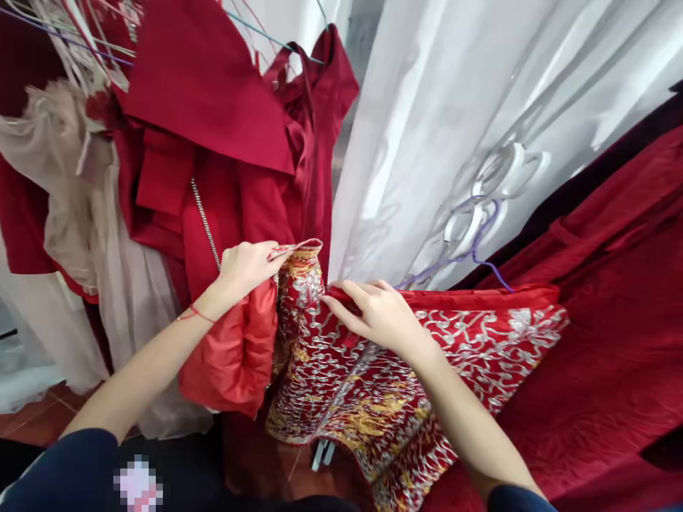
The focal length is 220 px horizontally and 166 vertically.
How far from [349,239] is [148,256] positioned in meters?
0.541

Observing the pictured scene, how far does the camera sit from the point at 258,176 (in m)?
0.341

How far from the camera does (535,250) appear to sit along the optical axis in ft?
1.684

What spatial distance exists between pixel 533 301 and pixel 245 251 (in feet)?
1.417

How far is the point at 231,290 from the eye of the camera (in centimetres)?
26.0

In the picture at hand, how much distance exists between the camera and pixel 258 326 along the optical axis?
343 millimetres

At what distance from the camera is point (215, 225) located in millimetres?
400

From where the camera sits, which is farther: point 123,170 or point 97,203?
point 97,203

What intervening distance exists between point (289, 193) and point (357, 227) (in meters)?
0.317

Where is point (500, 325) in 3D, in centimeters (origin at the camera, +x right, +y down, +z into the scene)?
(23.4, 14.0, 39.8)

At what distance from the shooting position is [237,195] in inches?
14.43

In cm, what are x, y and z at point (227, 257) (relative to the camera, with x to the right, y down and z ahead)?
(-15.6, 0.3, 28.2)

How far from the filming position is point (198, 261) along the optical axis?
1.367ft

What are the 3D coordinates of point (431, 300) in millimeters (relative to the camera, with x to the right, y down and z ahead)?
(115, 79, 331)

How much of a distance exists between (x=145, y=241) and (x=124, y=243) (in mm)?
44

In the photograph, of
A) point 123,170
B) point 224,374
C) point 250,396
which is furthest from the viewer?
point 250,396

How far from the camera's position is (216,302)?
0.252 meters

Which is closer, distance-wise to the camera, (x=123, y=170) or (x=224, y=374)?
(x=123, y=170)

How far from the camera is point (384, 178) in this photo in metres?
0.648

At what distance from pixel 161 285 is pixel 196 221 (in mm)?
236

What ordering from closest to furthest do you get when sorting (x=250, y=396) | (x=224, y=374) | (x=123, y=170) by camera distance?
(x=123, y=170) → (x=224, y=374) → (x=250, y=396)

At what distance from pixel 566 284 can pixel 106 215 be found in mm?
818

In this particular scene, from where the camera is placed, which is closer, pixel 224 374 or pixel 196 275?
pixel 224 374
